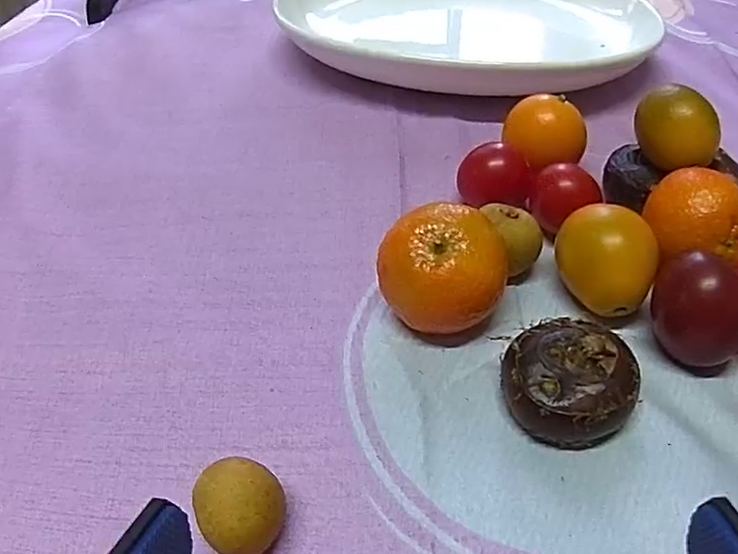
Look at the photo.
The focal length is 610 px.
Prompt: Picture-wise, does getting the white oval plate seen at 469,23 to the brown rough fruit seen at 571,381 require moving it down or up?
Response: down

Prompt: Looking at the gripper camera image, is the brown rough fruit seen at 571,381 narrower than 1.1 inches? Return a boolean.
Response: false

Prompt: Okay, so there's the brown rough fruit seen at 571,381. Is the white oval plate seen at 469,23 farther from the camera than that, or closer?
Response: farther

Prompt: Determine whether the brown rough fruit seen at 571,381 must move left or right to become horizontally centred in the image.
Response: left

